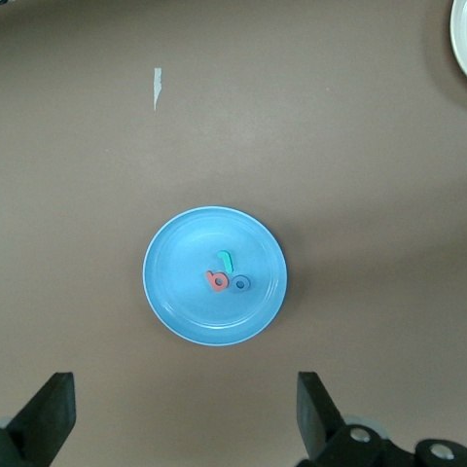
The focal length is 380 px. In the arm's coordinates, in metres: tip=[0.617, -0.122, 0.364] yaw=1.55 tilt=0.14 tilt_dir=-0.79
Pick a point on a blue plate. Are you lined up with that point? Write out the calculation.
Blue plate: at (178, 312)
Going straight down, the gripper lands at: (230, 232)
Gap right in the picture ~ -0.074 m
Gap up in the picture ~ -0.115 m
Picture right, in the arm's axes = (cos(yaw), sin(yaw)) = (cos(1.55), sin(1.55)) = (0.021, 1.000)
Picture up, in the arm's axes = (-sin(yaw), cos(yaw)) = (-1.000, 0.021)
Move = gap right * picture right + gap up * picture up = -0.074 * (0.021, 1.000) + (-0.115) * (-1.000, 0.021) = (0.113, -0.076) m
New position = tip + move = (0.617, -0.122) + (0.113, -0.076) = (0.730, -0.198) m
Distance to move = sqrt(0.113**2 + (-0.076)**2) = 0.136 m
Lined up (within 0.02 m)? 0.136 >= 0.02, so no
